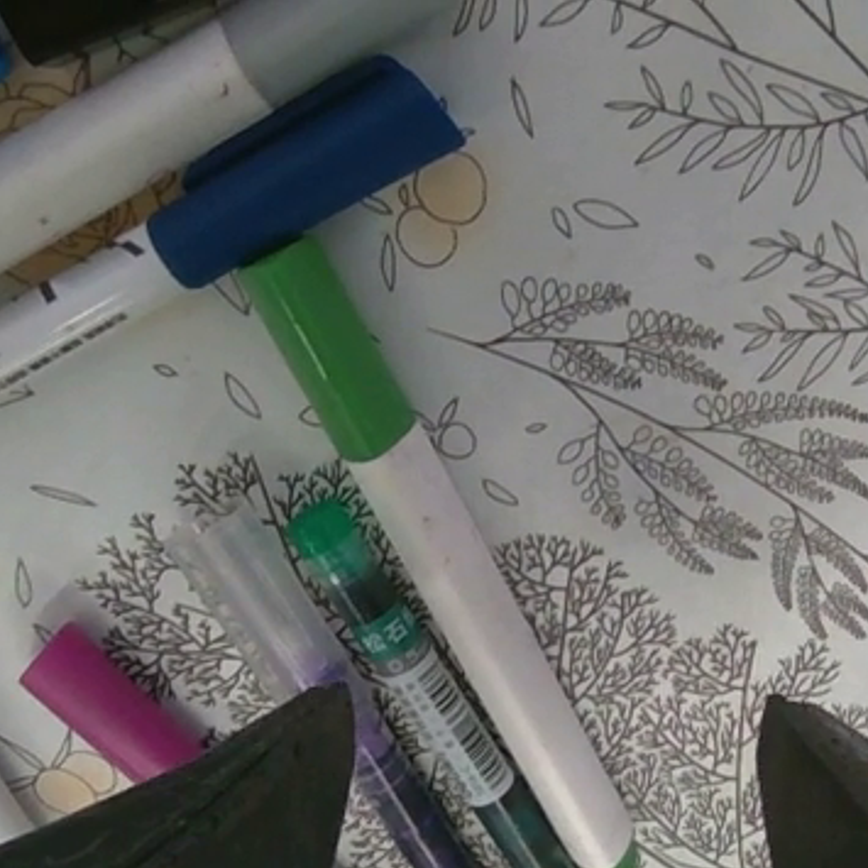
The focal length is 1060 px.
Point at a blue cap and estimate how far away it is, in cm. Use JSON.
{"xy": [365, 128], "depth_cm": 13.1}
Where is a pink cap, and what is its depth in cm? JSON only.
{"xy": [72, 678], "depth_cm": 16.2}
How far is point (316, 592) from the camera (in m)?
0.169
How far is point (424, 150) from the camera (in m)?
0.134
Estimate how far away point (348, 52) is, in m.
0.129
